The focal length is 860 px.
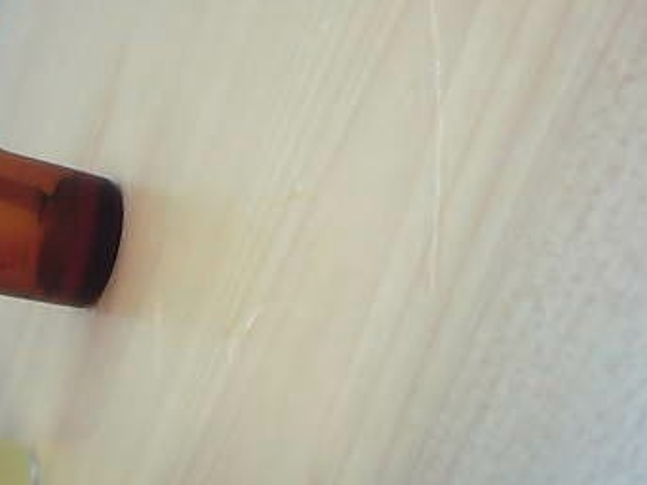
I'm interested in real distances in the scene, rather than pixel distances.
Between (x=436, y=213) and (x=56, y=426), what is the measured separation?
21.4 centimetres

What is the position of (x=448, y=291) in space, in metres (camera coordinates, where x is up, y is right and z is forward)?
(-0.009, 0.021, 0.151)

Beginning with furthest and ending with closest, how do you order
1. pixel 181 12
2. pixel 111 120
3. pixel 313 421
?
pixel 111 120
pixel 181 12
pixel 313 421

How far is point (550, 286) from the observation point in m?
0.13

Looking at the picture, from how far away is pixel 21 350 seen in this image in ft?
1.25

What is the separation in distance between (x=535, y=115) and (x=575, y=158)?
0.01 m

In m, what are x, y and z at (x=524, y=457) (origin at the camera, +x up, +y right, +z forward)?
(-0.031, 0.029, 0.129)

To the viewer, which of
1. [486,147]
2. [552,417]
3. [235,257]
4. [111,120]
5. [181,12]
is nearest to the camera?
[552,417]

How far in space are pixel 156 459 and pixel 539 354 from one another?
13.7 cm

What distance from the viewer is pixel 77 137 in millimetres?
375

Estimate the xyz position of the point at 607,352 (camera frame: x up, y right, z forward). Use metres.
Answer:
(-0.015, 0.038, 0.122)

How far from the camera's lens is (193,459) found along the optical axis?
0.22 metres

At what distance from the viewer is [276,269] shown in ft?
0.66

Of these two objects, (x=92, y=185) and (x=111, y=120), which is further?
(x=111, y=120)

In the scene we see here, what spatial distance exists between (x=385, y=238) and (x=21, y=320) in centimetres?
27.2

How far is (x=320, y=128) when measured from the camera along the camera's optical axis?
199 mm

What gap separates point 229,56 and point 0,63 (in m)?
0.39

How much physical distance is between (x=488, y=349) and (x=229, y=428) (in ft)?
0.28

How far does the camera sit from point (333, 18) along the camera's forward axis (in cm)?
20.5

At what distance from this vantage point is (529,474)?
5.03 inches

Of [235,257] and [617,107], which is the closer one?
[617,107]

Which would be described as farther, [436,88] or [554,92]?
[436,88]

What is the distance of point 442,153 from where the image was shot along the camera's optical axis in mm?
161
